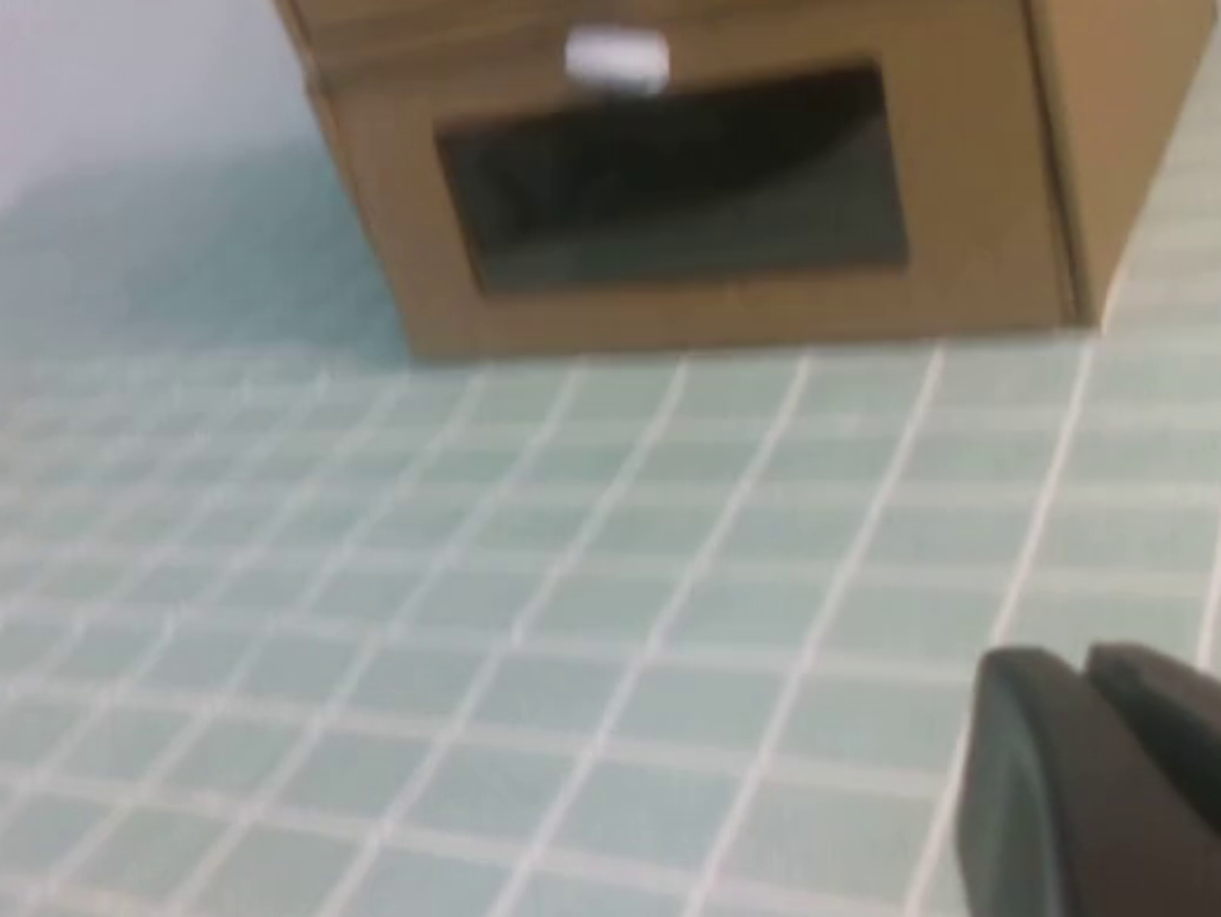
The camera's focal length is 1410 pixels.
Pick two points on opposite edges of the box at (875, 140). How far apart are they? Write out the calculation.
Real size: about 33.9 cm
Edges: (358, 207), (1179, 101)
Size in pixels = sqrt((1179 - 358)^2 + (207 - 101)^2) = 828 px
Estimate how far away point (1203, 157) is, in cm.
56.4
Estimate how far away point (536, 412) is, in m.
0.57
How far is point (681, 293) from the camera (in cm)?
54.3
